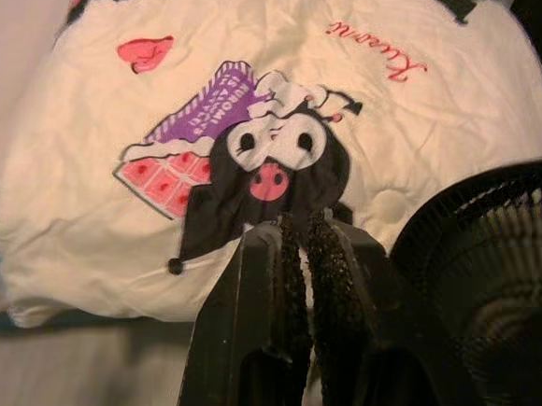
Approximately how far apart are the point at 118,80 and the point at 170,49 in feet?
0.238

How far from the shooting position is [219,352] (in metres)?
0.062

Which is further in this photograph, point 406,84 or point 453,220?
point 406,84

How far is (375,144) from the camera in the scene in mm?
368

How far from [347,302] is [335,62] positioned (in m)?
0.405

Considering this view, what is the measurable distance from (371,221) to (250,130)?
5.70 inches

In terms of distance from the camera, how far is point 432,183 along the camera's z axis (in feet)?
1.178

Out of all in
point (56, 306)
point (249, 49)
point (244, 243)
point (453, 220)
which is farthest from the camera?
point (249, 49)

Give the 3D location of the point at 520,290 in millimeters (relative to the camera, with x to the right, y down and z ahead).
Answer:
(215, 76, 329)

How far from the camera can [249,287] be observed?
70 mm

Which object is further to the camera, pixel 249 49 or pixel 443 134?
pixel 249 49

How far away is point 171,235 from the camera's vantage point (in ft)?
1.128

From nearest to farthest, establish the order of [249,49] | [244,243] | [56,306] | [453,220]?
1. [244,243]
2. [453,220]
3. [56,306]
4. [249,49]

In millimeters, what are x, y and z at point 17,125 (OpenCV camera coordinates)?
(-274, -84, 398)

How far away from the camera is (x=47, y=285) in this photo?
35.0 centimetres

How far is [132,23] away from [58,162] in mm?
224

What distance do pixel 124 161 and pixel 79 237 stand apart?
81mm

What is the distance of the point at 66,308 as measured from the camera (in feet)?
1.200

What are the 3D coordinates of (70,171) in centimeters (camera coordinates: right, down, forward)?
(-19.2, -3.0, 35.5)

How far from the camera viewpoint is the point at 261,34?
44.5 centimetres

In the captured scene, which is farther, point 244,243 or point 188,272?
point 188,272

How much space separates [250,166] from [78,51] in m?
0.279

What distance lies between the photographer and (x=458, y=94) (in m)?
0.409
